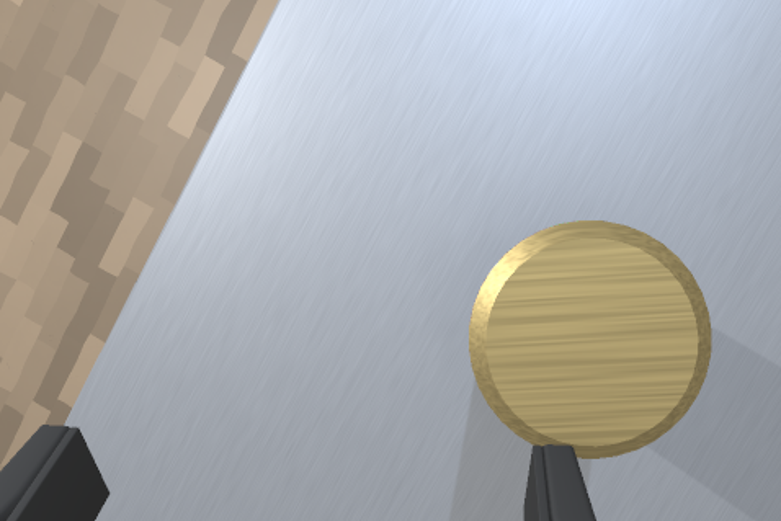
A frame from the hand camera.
Prompt: quick check: the can seen at (590, 338) left or right of the tool tip
Response: right

Prompt: quick check: pixel (701, 89) left or right of the tool tip
Response: right

Prompt: Is pixel (701, 89) still farther away than 100 millimetres along the line the tool tip is pointing?
Response: yep

Prompt: Along the gripper's pointing direction, how far is the fingertip plane from the can seen at (590, 338)?
Response: 26 millimetres

